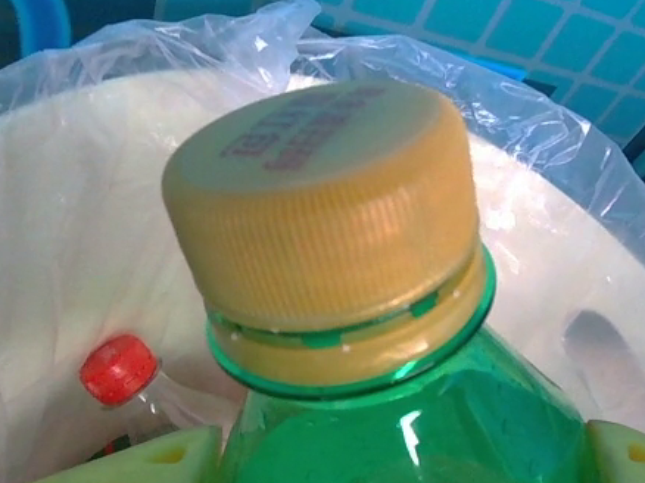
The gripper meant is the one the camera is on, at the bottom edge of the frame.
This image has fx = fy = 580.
### Is the green plastic bottle at column 402, row 464 within a radius of 2 inches around the gripper fingertips? Yes or no?
Yes.

